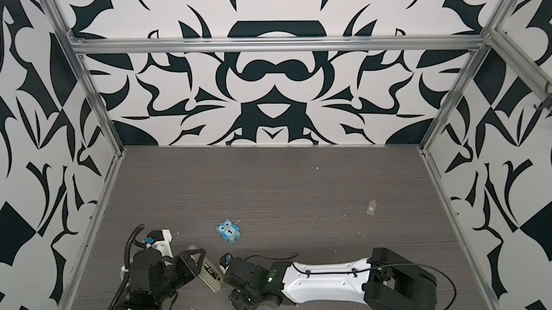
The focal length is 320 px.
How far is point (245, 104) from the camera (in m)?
1.128
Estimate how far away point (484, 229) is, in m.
0.969
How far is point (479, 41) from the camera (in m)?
0.938
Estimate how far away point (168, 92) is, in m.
1.093
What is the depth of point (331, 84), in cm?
107.9
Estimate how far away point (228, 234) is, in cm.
97.7
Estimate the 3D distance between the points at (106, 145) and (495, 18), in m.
1.303
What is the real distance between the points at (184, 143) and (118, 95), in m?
0.286
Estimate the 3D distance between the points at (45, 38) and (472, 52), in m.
1.212
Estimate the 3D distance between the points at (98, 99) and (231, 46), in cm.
49.3
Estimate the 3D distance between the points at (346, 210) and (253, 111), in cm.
46.8
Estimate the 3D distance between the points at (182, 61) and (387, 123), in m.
0.750
